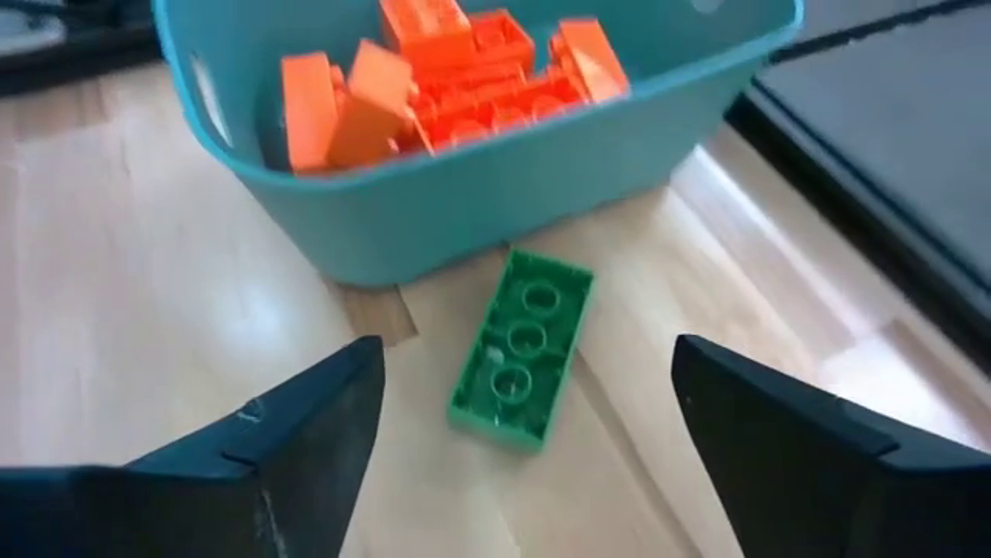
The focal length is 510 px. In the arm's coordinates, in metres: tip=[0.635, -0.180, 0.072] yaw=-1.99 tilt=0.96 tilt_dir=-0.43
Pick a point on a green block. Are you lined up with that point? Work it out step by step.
Green block: pixel (514, 374)
Where the gripper would land if lowered straight down: (525, 435)
Gap right in the picture ≈ -0.002 m
Gap up in the picture ≈ 0.020 m
Picture right, in the arm's axes = (cos(yaw), sin(yaw)) = (cos(-1.99), sin(-1.99)) = (-0.407, -0.913)
Picture up, in the arm's axes = (-sin(yaw), cos(yaw)) = (0.913, -0.407)
Move = gap right * picture right + gap up * picture up = -0.002 * (-0.407, -0.913) + 0.020 * (0.913, -0.407) = (0.019, -0.006) m
Target = tip + move = (0.635, -0.180) + (0.019, -0.006) = (0.654, -0.186) m
Distance to move = sqrt(0.019^2 + (-0.006)^2) = 0.01992 m
Lined up (within 0.02 m)? 0.01992 < 0.02, so yes
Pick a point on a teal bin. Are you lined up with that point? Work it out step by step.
Teal bin: pixel (380, 222)
Where the gripper would land if lowered straight down: (525, 435)
Gap right in the picture ≈ -0.043 m
Gap up in the picture ≈ 0.050 m
Picture right, in the arm's axes = (cos(yaw), sin(yaw)) = (cos(-1.99), sin(-1.99)) = (-0.407, -0.913)
Picture up, in the arm's axes = (-sin(yaw), cos(yaw)) = (0.913, -0.407)
Move = gap right * picture right + gap up * picture up = -0.043 * (-0.407, -0.913) + 0.050 * (0.913, -0.407) = (0.063, 0.019) m
Target = tip + move = (0.635, -0.180) + (0.063, 0.019) = (0.698, -0.161) m
Distance to move = sqrt(0.063^2 + 0.019^2) = 0.066 m
Lined up (within 0.02 m)? 0.066 >= 0.02, so no
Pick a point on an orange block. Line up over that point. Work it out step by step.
Orange block: pixel (377, 113)
Where the gripper would land if lowered straight down: (525, 435)
Gap right in the picture ≈ -0.050 m
Gap up in the picture ≈ 0.094 m
Picture right, in the arm's axes = (cos(yaw), sin(yaw)) = (cos(-1.99), sin(-1.99)) = (-0.407, -0.913)
Picture up, in the arm's axes = (-sin(yaw), cos(yaw)) = (0.913, -0.407)
Move = gap right * picture right + gap up * picture up = -0.050 * (-0.407, -0.913) + 0.094 * (0.913, -0.407) = (0.106, 0.007) m
Target = tip + move = (0.635, -0.180) + (0.106, 0.007) = (0.741, -0.173) m
Distance to move = sqrt(0.106^2 + 0.007^2) = 0.106 m
Already lined up (within 0.02 m)? 0.106 >= 0.02, so no
